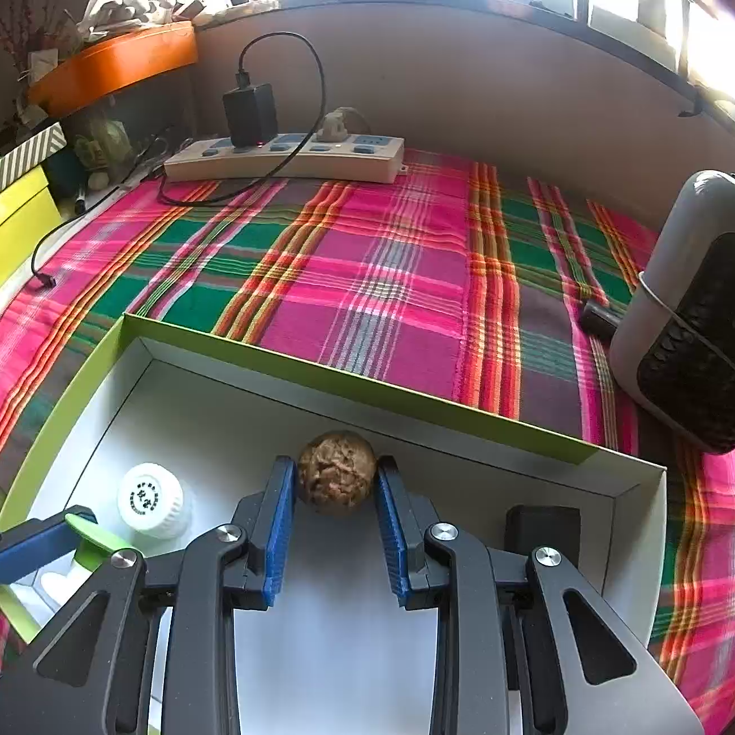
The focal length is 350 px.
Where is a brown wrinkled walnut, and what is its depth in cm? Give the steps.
Position in the image: (337, 472)
Edges: (337, 431), (337, 513)
Apparent size = 513 - 431 = 82 px
Actual size ≈ 2.7 cm
Distance = focal length * actual size / apparent size = 350 * 2.7 / 82 = 11.5 cm
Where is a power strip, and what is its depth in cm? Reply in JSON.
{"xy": [332, 165], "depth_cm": 26.9}
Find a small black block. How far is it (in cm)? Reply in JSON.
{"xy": [543, 526], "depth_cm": 9.3}
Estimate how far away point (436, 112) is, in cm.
30.6
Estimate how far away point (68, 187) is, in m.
0.343
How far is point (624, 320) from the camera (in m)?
0.127
